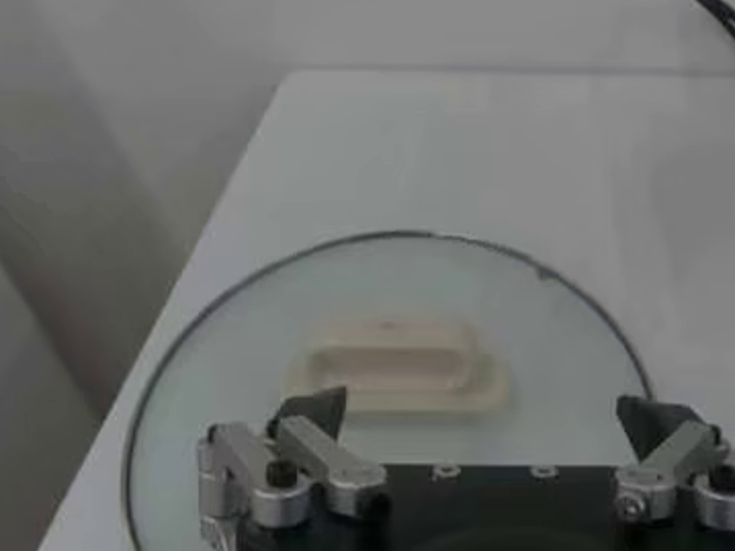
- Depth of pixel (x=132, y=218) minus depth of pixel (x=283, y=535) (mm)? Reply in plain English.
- Pixel (x=132, y=218) is farther by 671 mm.
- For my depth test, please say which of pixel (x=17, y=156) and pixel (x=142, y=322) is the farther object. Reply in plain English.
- The farther one is pixel (x=142, y=322).
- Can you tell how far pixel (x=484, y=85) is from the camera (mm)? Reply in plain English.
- Depth: 609 mm.
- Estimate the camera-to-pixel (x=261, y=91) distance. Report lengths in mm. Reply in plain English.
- It's about 682 mm away.
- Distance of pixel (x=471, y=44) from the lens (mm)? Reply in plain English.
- Approximately 611 mm.
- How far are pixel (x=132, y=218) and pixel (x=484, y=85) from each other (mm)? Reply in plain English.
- About 450 mm apart.
